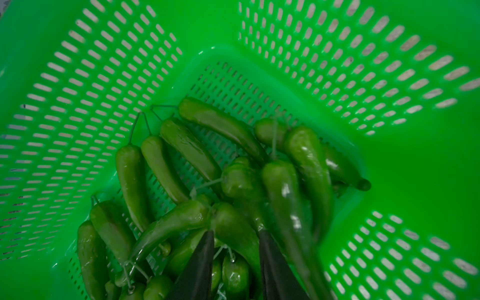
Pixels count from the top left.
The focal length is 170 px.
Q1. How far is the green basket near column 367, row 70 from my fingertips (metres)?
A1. Around 0.115 m

